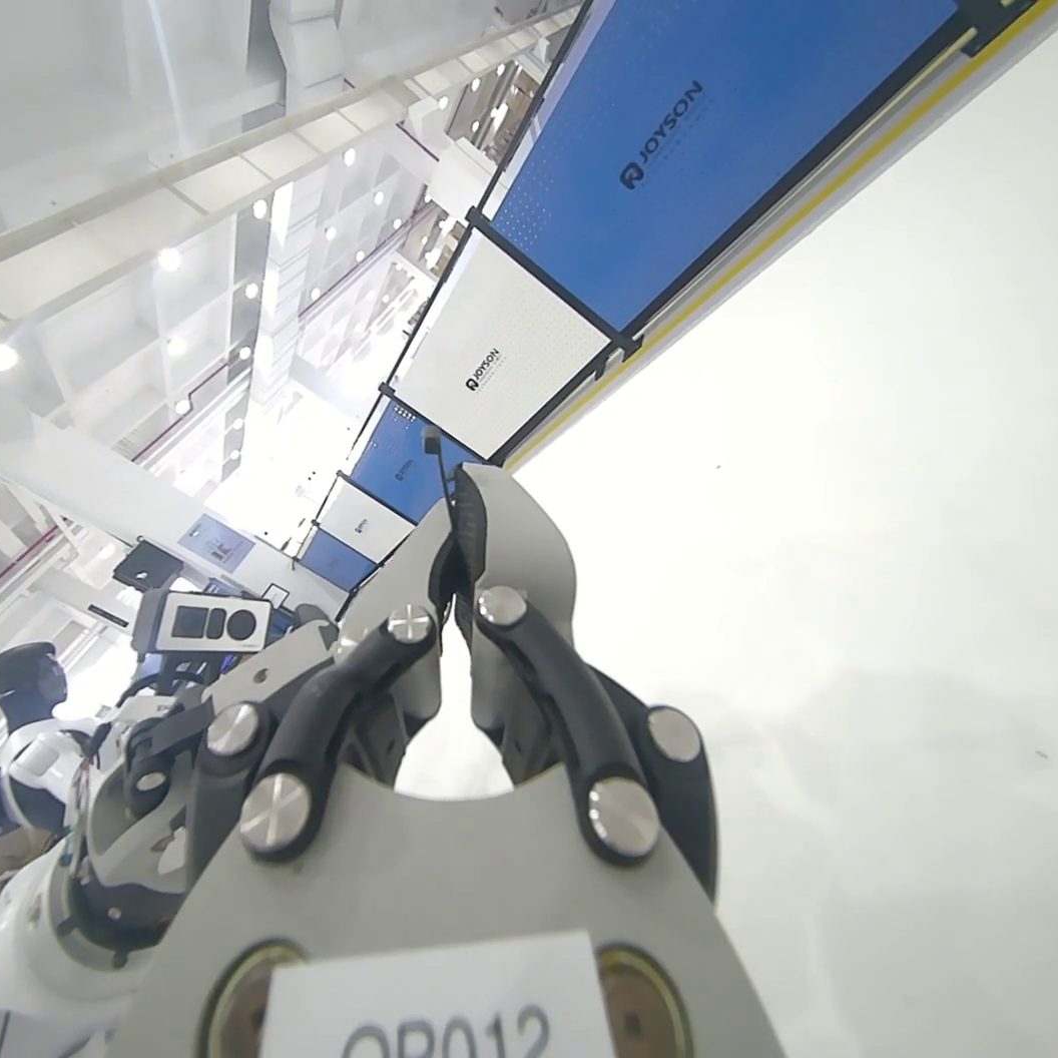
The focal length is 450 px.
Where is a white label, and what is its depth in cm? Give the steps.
Pixel: (526, 997)
Endpoints: (270, 994), (600, 994)
Size in the image = 600 - 270 = 330 px
Real size: about 3.2 cm
Depth = focal length * real size / size in the image = 450 * 3.2 / 330 = 4.4 cm
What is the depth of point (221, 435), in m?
5.227
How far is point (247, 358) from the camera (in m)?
5.152
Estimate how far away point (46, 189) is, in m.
2.973
